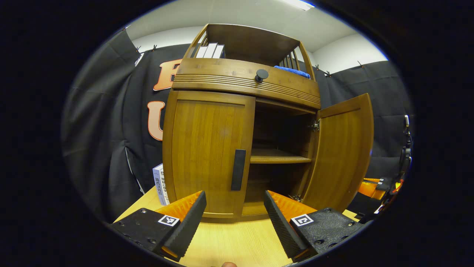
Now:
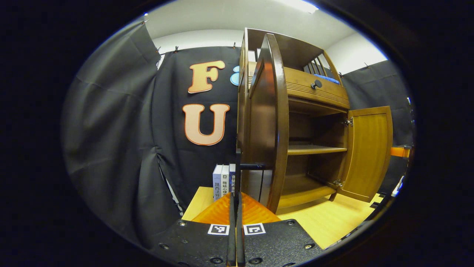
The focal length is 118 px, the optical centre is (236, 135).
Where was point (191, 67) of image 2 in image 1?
[160, 65]
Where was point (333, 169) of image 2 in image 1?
[294, 183]
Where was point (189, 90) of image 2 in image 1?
[154, 88]
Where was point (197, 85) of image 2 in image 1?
[162, 82]
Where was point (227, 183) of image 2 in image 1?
[163, 179]
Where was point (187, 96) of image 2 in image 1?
[152, 94]
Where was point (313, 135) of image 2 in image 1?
[279, 138]
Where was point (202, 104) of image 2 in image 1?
[163, 101]
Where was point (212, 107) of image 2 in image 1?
hidden
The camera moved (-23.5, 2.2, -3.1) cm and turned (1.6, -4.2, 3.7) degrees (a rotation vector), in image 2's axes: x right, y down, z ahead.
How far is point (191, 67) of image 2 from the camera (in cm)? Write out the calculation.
In image 1: (160, 65)
Lens distortion: too large to triangulate
Depth by eye ≈ 72.8 cm
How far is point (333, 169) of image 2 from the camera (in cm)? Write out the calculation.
In image 1: (294, 183)
Lens distortion: too large to triangulate
Depth by eye ≈ 50.3 cm
